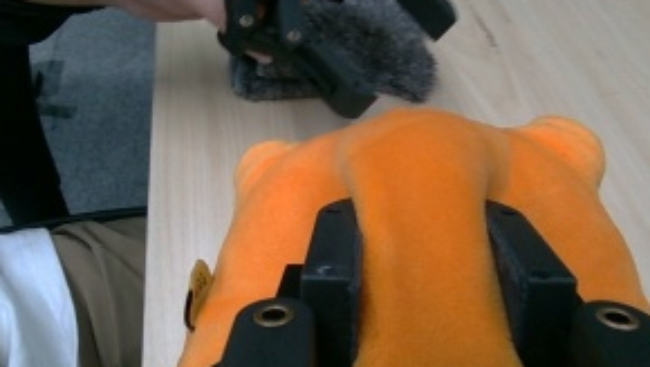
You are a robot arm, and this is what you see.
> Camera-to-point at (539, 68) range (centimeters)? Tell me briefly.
36.4 centimetres or so.
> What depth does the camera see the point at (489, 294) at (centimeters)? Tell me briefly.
7.6 centimetres from the camera.
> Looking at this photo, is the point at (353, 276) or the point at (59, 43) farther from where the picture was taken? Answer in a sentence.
The point at (59, 43) is the farther one.
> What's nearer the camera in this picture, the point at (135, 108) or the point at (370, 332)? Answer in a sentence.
The point at (370, 332) is closer.
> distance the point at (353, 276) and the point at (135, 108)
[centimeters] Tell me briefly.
About 131.8 centimetres apart.
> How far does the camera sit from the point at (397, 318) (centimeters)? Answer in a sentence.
I'd say 7.4 centimetres.
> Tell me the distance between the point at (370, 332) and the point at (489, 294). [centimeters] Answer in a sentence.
That's roughly 2.0 centimetres.
